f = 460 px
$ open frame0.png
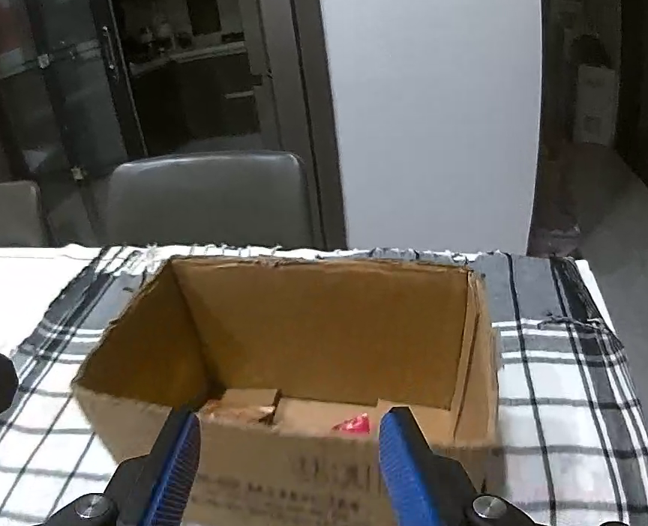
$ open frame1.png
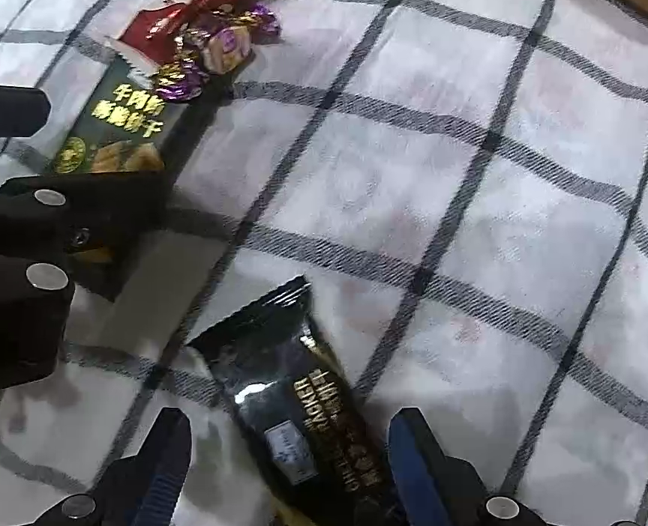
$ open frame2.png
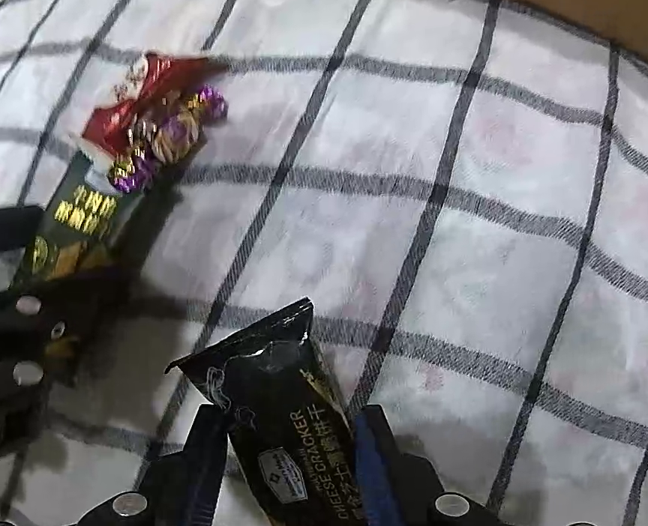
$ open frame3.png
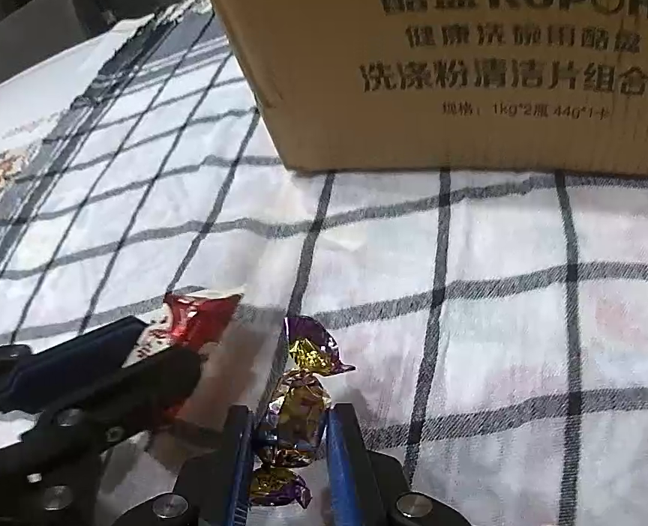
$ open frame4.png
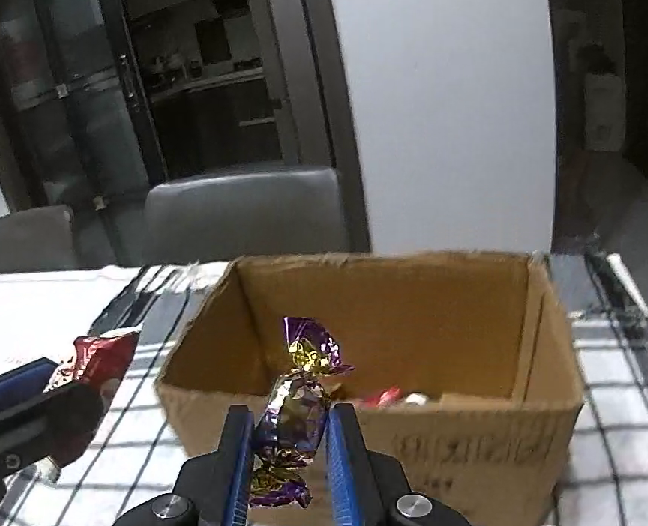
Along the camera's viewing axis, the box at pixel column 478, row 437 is twenty-one centimetres out.
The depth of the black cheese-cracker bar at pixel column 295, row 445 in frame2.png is eleven centimetres.
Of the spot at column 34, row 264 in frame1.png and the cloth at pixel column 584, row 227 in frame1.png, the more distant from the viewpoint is the cloth at pixel column 584, row 227 in frame1.png.
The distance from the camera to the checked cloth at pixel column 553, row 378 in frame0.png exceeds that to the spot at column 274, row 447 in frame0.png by nineteen centimetres.
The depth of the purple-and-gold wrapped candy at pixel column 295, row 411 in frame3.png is twelve centimetres.
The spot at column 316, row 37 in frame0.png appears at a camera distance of one hundred eighteen centimetres.
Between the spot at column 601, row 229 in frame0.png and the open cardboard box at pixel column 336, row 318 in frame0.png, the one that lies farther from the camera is the spot at column 601, row 229 in frame0.png.
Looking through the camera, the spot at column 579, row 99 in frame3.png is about sixteen centimetres away.
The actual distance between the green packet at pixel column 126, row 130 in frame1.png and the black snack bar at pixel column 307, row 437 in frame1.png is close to twelve centimetres.
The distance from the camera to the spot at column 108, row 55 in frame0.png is one hundred thirty-eight centimetres.
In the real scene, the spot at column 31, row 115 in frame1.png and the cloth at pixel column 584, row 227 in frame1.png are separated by twenty centimetres, point to point.
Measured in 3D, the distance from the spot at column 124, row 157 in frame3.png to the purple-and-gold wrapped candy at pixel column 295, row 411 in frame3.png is twenty-seven centimetres.
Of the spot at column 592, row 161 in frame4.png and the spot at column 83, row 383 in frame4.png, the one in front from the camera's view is the spot at column 83, row 383 in frame4.png.
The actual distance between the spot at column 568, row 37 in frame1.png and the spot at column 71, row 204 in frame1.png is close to nineteen centimetres.
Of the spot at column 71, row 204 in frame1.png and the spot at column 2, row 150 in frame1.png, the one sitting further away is the spot at column 2, row 150 in frame1.png.
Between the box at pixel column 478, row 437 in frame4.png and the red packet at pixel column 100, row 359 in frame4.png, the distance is seventeen centimetres.
